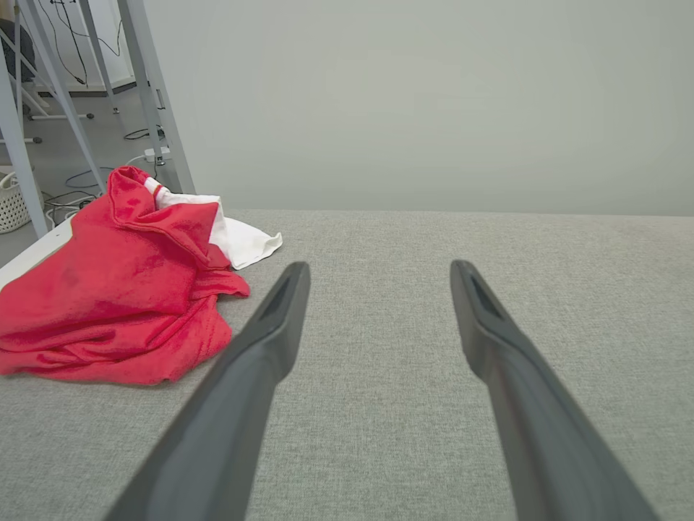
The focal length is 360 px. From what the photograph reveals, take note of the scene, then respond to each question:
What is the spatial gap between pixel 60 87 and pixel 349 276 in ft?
4.240

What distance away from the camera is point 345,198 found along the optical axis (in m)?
0.703

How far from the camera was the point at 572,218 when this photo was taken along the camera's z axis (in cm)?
44.1

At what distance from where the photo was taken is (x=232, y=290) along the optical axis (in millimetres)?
311

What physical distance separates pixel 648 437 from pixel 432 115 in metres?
0.521

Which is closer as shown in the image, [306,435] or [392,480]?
[392,480]

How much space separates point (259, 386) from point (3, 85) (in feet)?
3.770

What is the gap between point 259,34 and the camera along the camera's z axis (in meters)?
0.545

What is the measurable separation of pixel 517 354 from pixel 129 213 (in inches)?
12.01

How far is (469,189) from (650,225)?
293mm

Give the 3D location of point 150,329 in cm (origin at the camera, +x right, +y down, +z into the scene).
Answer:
(-14.3, 5.0, 26.5)

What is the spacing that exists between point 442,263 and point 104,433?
0.298 meters

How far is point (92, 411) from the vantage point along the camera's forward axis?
241mm

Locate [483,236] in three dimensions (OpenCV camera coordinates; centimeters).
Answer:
(15.6, -2.8, 39.8)

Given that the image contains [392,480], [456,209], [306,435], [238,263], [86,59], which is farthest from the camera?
[86,59]

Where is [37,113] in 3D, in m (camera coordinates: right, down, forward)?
(-1.879, -0.888, 2.130)

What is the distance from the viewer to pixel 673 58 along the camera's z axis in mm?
479

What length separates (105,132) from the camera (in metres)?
1.904

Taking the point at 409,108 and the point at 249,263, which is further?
the point at 409,108

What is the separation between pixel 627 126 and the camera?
1.796ft

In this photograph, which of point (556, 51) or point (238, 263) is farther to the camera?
point (556, 51)

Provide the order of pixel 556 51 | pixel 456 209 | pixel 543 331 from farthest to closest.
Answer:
pixel 456 209 → pixel 556 51 → pixel 543 331

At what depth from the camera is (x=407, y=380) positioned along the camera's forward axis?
0.247 m
